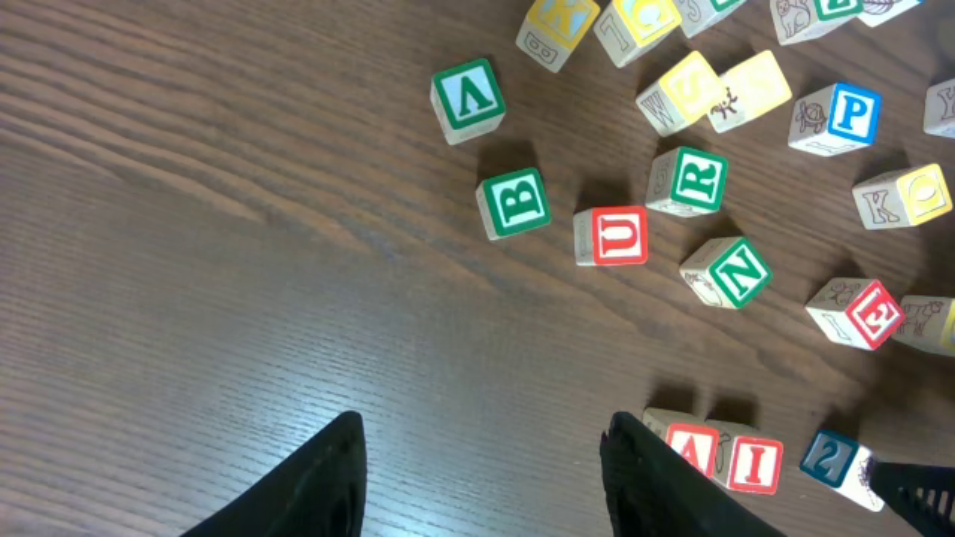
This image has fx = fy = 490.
Which lateral side of the fingertips, as seen in the photo, is the wooden cube @ <903, 199> on?
=> right
The gripper should steer clear of the block @ <833, 127>. Does that mean moving down or up in the image?
=> down
Does the gripper move away from the block @ <833, 127> when it travels right?
=> no
